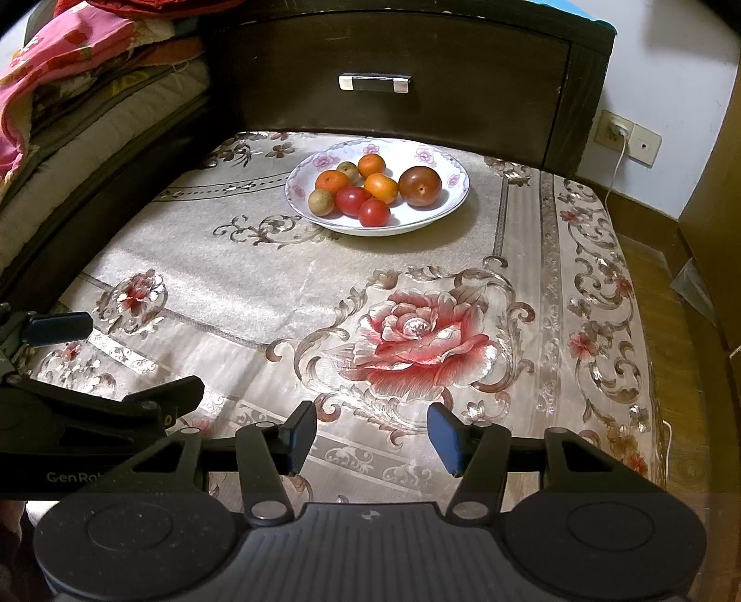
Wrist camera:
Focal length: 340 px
Which has the narrower real-world width, the brownish-green fruit at [420, 184] or the red tomato at [374, 214]? The red tomato.
Relative to the red tomato at [374, 214], where is the brownish-green fruit at [420, 184] along the camera's left/right, up/down and forward/back axes? Right: 1.7 inches, up: 1.3 inches and forward: 0.4 inches.
If the white floral plate at [399, 155] had to go to where the brownish-green fruit at [420, 184] is, what would the move be in the camera's left/right, up/down and forward/back directions? Right: 0.5 inches, down: 2.7 inches and back: 2.7 inches.
